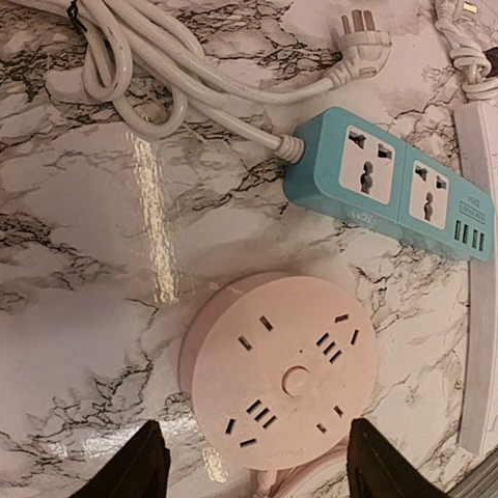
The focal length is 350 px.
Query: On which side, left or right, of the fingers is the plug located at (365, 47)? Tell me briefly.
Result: Should be right.
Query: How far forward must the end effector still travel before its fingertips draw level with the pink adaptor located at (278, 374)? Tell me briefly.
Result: About 2.1 inches along the axis.
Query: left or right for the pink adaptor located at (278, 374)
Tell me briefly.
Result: Easy: right.
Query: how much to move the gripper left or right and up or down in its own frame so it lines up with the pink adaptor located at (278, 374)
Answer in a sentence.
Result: Move 0.4 inches right and 1.0 inches down.
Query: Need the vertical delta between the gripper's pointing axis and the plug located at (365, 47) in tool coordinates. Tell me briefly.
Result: Roughly 5.0 inches up.
